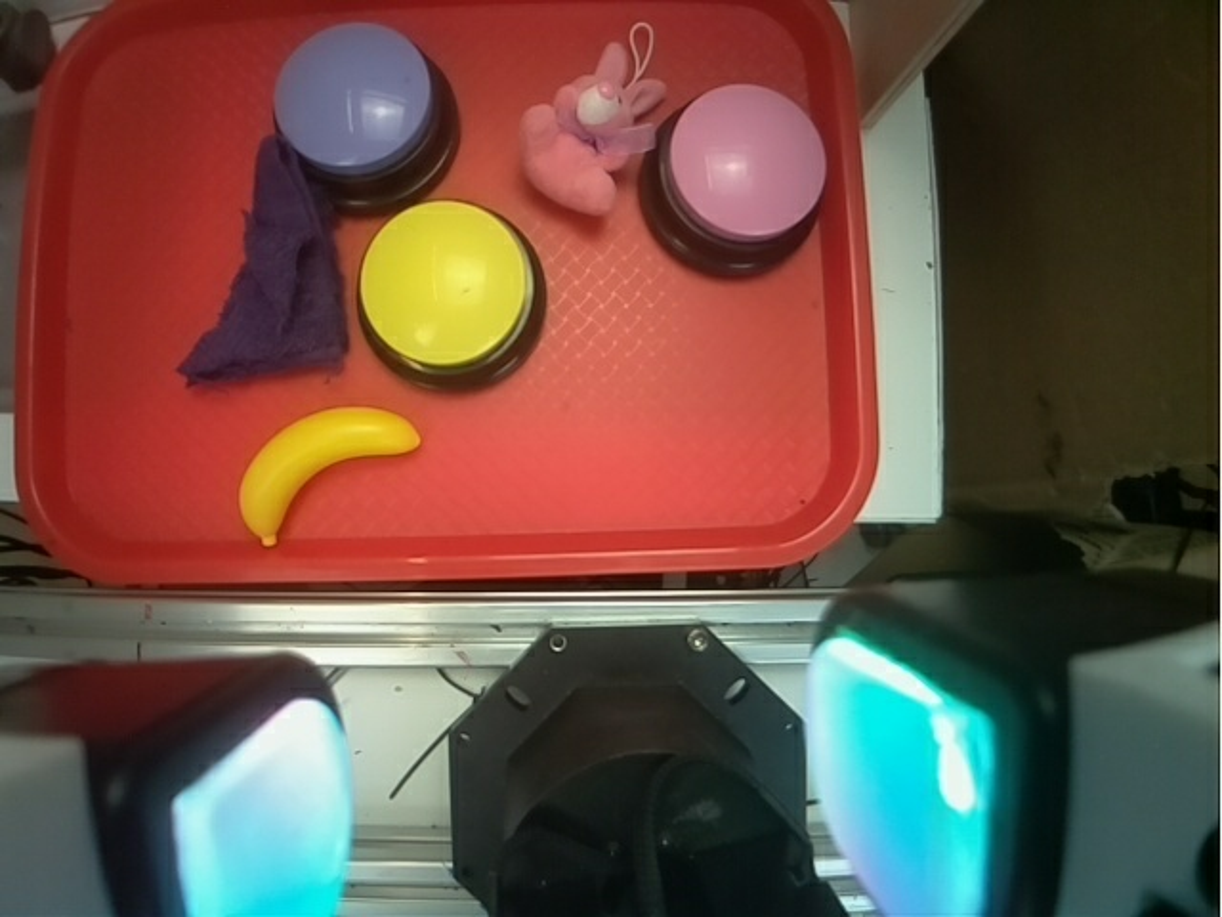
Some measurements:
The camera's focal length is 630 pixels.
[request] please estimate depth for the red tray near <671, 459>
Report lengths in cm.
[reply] Roughly 30.1 cm
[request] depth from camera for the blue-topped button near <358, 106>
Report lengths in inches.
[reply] Roughly 10.4 in
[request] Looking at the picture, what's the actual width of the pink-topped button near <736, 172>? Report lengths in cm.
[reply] Roughly 7.2 cm
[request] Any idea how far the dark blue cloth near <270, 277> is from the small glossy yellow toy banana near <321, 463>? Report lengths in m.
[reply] Roughly 0.084 m
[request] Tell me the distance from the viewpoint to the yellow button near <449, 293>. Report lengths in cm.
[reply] Roughly 26.4 cm
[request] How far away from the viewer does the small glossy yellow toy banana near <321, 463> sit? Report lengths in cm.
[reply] Roughly 28.0 cm
